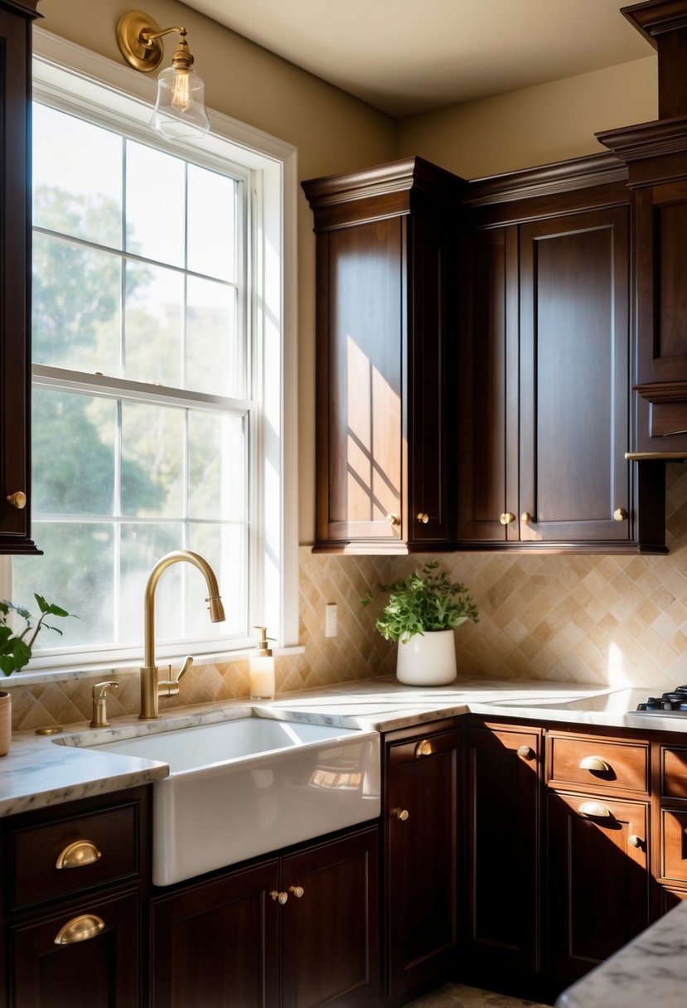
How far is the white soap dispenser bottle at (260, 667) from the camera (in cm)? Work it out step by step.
Endpoints: (262, 626), (262, 699)
Real size: about 22.3 cm
Size in the image = 699 - 626 = 73 px
Focal length: about 1030 px
Depth = focal length * real size / size in the image = 1030 * 22.3 / 73 = 314.6 cm
